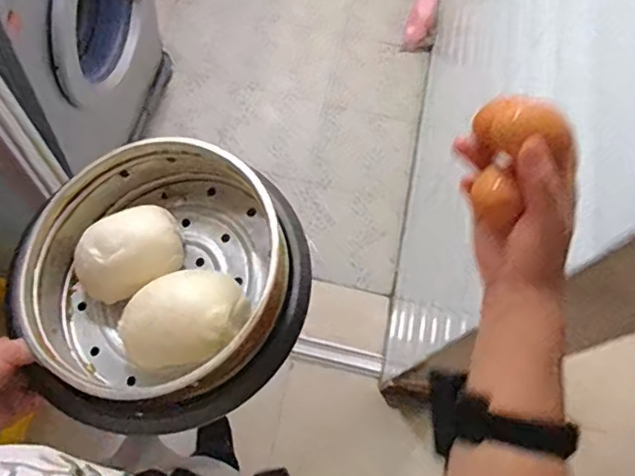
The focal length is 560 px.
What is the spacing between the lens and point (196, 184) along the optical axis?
57.9cm

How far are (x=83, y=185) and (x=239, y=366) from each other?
23.2 cm

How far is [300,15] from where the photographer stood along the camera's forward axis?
1.892 metres

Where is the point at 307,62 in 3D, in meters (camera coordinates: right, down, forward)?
(-0.036, -0.570, 1.836)

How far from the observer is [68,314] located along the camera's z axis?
531 millimetres

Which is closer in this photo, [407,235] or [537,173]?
[537,173]

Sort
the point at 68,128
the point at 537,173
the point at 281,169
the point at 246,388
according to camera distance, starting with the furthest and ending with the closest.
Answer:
1. the point at 281,169
2. the point at 68,128
3. the point at 246,388
4. the point at 537,173

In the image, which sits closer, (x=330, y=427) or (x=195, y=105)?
(x=330, y=427)

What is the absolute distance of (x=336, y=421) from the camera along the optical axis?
1.467 meters

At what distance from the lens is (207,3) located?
185.6 centimetres

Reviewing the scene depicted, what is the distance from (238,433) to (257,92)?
3.348 feet

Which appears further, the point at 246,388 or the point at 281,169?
the point at 281,169

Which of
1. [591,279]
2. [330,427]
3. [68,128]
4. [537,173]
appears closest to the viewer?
[537,173]

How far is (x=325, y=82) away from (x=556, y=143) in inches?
59.03

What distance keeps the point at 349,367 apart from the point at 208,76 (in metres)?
0.992

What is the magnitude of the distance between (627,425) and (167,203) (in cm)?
146.5

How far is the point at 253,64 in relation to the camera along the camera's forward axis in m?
1.815

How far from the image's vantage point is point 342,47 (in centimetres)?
187.4

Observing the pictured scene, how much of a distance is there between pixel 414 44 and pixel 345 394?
1.143 metres

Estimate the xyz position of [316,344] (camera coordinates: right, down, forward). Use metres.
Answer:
(-0.005, 0.287, 1.515)

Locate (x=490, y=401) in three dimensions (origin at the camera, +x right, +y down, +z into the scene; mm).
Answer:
(119, 114, 401)

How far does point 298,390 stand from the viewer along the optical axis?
149.0 cm

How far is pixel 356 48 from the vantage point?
6.148ft
